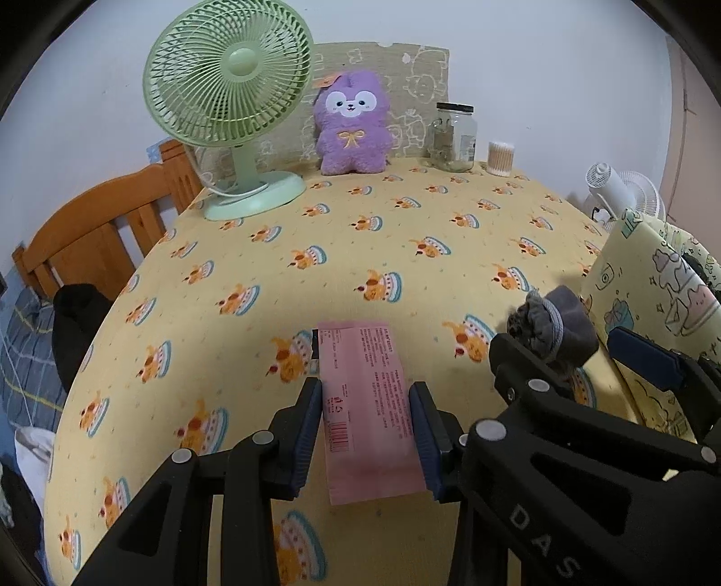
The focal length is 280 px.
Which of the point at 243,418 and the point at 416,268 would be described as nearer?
the point at 243,418

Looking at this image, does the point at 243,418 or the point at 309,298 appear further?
the point at 309,298

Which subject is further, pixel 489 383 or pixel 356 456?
pixel 489 383

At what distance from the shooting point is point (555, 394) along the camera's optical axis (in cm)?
6.7

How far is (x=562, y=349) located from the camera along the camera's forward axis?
131mm

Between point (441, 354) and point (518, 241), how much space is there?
0.194 meters

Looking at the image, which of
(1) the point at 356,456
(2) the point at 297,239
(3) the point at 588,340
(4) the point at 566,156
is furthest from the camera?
(4) the point at 566,156

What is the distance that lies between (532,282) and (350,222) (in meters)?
0.203

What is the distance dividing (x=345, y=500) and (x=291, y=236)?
0.261 m

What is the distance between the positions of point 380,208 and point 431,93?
1.239 ft

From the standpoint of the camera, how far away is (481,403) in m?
0.141

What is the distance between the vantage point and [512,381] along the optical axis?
84 millimetres

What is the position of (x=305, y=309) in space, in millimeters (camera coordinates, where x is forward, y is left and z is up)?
(202, 43, 4)

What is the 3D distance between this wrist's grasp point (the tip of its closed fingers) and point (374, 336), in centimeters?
2.7

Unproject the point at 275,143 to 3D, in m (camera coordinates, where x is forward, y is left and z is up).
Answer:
(0.481, 0.184, 0.360)

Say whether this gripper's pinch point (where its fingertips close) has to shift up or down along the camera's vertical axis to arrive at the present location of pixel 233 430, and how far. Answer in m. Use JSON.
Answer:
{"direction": "down", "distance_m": 0.030}

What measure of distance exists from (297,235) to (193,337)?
6.22 inches

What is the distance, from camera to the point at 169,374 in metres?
0.160

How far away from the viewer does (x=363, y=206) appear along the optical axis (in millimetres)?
336

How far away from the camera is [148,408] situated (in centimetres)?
13.8

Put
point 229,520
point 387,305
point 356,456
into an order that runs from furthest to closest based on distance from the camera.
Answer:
1. point 387,305
2. point 356,456
3. point 229,520

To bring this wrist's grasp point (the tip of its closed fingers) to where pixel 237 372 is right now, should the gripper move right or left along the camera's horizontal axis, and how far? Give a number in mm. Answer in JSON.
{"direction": "left", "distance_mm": 80}

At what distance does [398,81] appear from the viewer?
1.368 ft

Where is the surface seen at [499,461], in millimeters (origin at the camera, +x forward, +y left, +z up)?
(48, -29, -31)

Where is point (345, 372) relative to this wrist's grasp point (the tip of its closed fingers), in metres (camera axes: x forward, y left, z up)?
(-0.006, 0.008, 0.009)

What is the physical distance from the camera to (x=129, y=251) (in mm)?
545

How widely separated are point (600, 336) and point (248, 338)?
270mm
